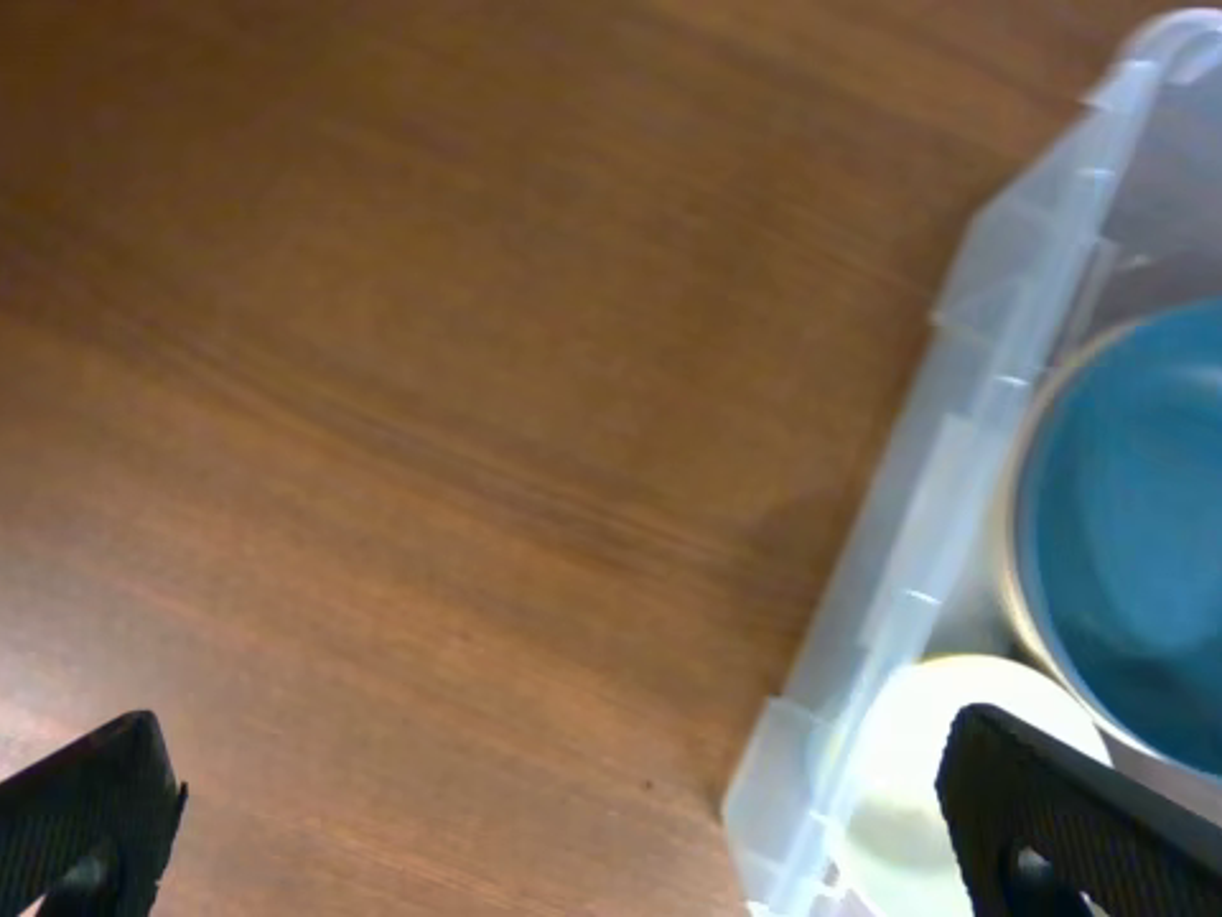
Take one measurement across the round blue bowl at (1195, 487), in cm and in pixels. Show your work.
Actual size: about 19.5 cm
Edges: (1195, 306), (1195, 767)
Apparent size = 767 - 306 = 461 px
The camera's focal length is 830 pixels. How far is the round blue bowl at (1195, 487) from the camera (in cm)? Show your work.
Depth = focal length * actual size / apparent size = 830 * 19.5 / 461 = 35.1 cm
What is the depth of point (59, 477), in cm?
39.8
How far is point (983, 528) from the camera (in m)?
0.411
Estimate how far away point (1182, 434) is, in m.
0.390
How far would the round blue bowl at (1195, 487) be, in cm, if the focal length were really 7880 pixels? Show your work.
Depth = focal length * actual size / apparent size = 7880 * 19.5 / 461 = 333.3 cm
